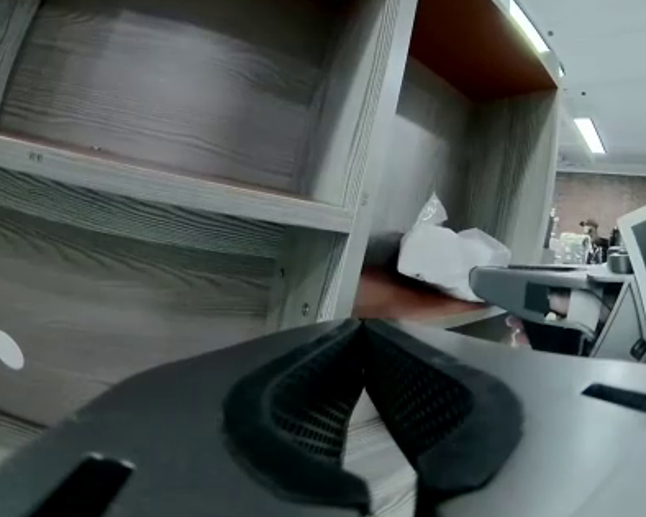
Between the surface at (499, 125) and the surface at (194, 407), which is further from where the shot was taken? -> The surface at (499, 125).
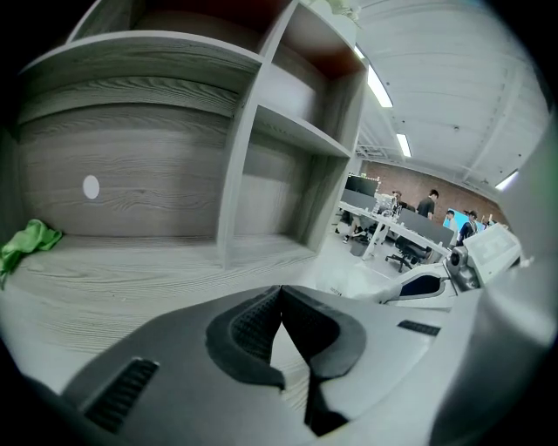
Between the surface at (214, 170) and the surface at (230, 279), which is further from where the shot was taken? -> The surface at (214, 170).
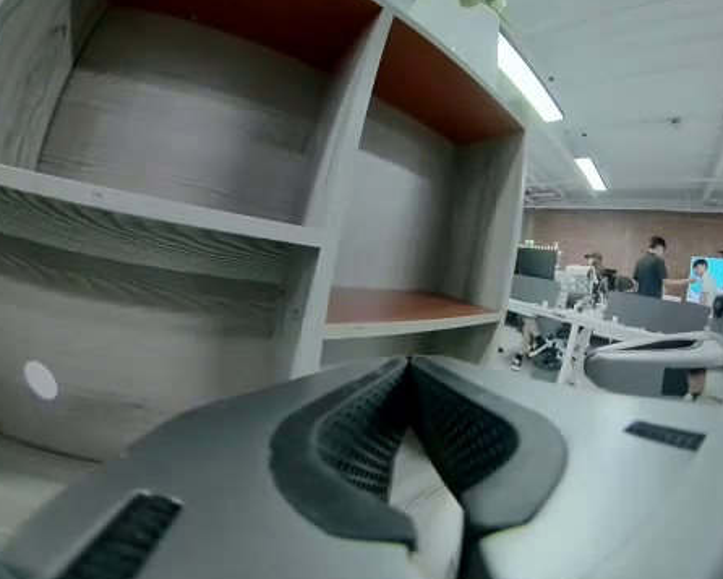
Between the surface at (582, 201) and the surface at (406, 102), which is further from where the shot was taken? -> The surface at (582, 201).
